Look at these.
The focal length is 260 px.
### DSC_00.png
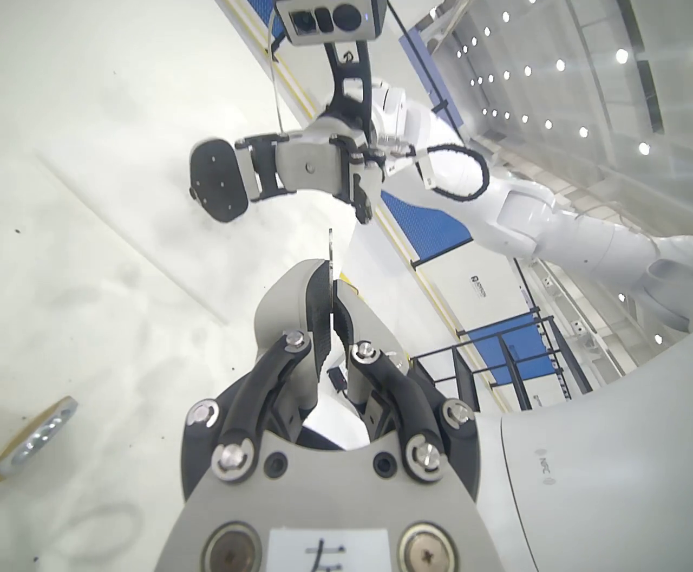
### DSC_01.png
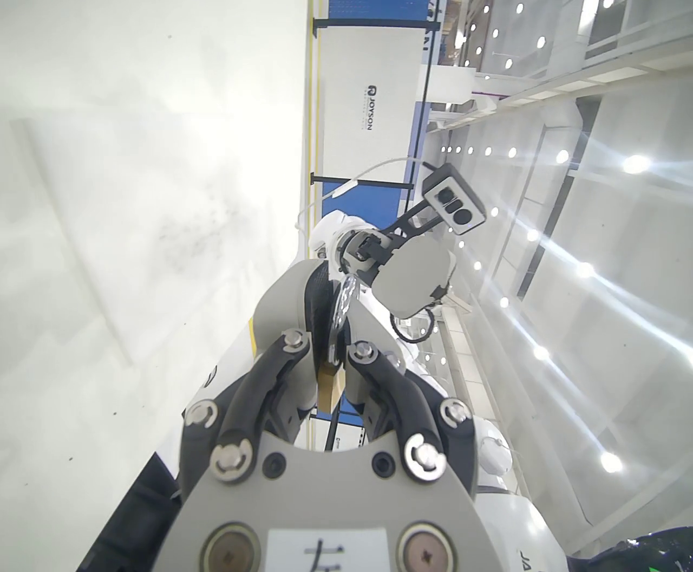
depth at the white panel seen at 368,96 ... 2.65 meters
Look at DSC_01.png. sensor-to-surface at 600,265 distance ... 5.09 meters
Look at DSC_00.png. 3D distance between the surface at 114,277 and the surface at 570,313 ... 5.82 meters
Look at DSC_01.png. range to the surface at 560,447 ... 5.36 meters
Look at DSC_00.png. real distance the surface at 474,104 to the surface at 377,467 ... 8.57 meters
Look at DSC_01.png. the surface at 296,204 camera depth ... 0.63 meters
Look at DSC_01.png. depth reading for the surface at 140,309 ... 0.23 meters
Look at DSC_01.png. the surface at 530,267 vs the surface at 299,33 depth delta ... 6.24 meters
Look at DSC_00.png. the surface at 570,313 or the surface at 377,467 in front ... the surface at 377,467
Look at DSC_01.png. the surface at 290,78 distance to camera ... 0.45 meters
